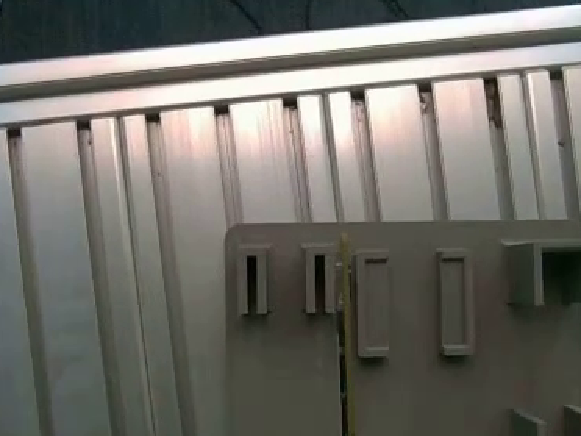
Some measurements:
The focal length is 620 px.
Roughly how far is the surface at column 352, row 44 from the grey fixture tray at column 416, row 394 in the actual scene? Approximately 20.5 cm
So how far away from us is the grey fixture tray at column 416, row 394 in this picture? Approximately 34.2 cm
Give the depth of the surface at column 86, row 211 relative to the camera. Approximately 36.1 cm
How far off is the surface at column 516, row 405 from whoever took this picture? Approximately 34.3 cm
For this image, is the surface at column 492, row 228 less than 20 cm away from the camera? No
